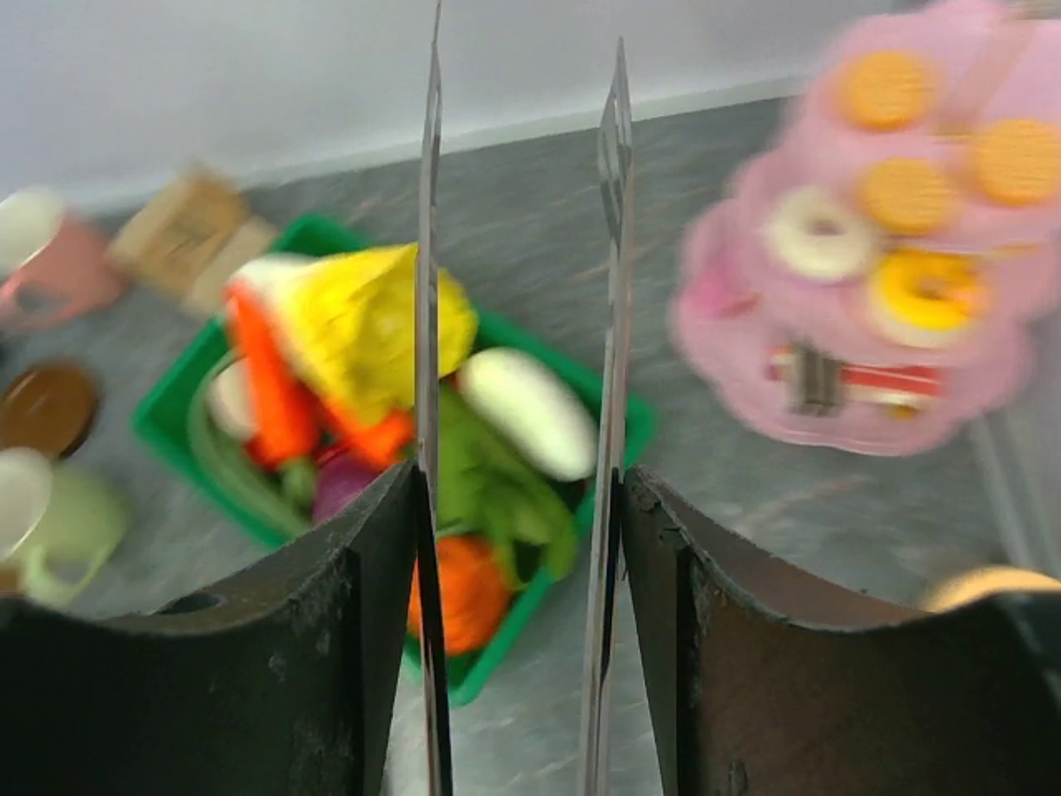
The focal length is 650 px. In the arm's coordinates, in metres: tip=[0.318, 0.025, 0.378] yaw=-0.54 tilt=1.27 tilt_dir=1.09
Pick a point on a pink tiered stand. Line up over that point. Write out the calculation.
Pink tiered stand: at (756, 330)
Where the gripper would land: (611, 601)
Offset right in the image ≈ 0.130 m
Offset up in the image ≈ 0.205 m
Image right, in the arm's axes = (cos(yaw), sin(yaw)) = (cos(-0.54), sin(-0.54)) = (0.858, -0.514)
Image up, in the arm's axes = (-sin(yaw), cos(yaw)) = (0.514, 0.858)
Move = offset right × image right + offset up × image up = 0.130 × (0.858, -0.514) + 0.205 × (0.514, 0.858) = (0.217, 0.109) m
Goal = tip + move = (0.318, 0.025) + (0.217, 0.109) = (0.535, 0.134) m
Length of the move = √(0.217² + 0.109²) = 0.243 m
Lined up before moving (within 0.02 m)? 0.243 ≥ 0.02, so no
